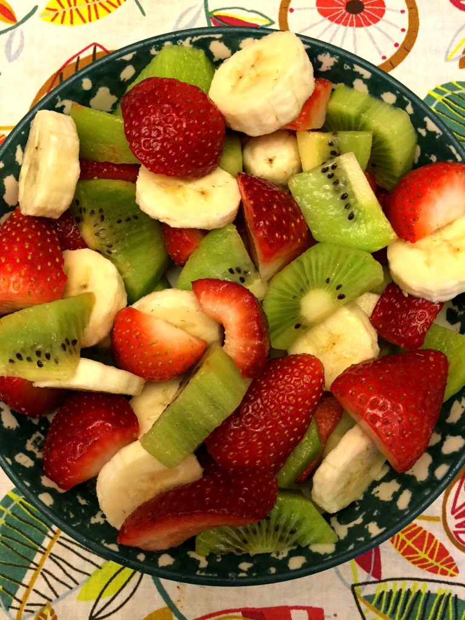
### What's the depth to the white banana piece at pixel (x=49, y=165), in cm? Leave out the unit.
22.6

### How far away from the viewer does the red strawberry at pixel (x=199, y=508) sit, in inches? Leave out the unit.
8.4

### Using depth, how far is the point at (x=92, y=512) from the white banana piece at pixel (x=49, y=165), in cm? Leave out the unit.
10.0

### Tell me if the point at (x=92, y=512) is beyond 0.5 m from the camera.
no

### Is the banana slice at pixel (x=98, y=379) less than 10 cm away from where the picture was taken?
no

